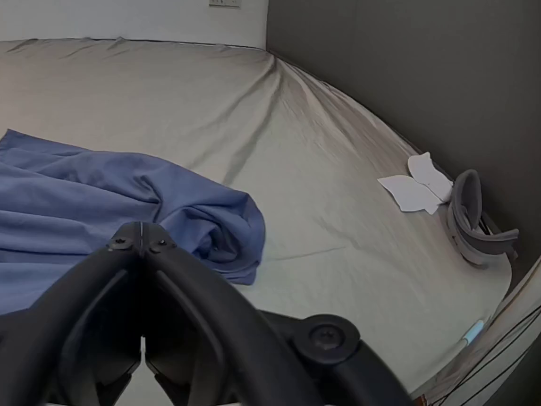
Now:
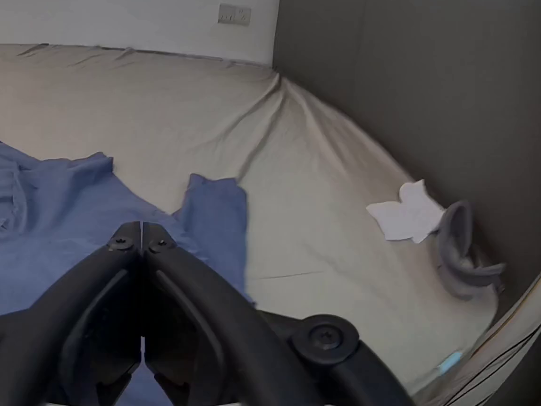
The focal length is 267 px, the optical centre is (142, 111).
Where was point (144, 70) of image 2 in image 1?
[137, 58]
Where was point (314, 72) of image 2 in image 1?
[309, 51]
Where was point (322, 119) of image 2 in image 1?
[322, 96]
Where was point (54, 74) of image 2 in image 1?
[45, 67]
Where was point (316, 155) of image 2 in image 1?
[321, 131]
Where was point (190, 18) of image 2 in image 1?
[179, 4]
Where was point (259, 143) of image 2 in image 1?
[262, 123]
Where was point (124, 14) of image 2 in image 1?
[113, 4]
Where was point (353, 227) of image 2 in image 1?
[366, 201]
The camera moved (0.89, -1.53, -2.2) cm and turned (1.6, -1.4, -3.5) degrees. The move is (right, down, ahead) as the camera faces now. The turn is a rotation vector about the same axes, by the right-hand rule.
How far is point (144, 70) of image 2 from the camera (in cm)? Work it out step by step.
Same point in image 1: (137, 58)
Lens distortion: small
Corrected for the turn = (137, 58) rotated by (-1.6, 1.4, 3.5) degrees = (147, 66)
Disparity in y = 66 − 70 = -4 px, too small to triangulate
Estimated depth ≈ 107.2 cm
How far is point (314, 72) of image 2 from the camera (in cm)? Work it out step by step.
Same point in image 1: (309, 51)
Lens distortion: too large to triangulate
Estimated depth ≈ 91.8 cm
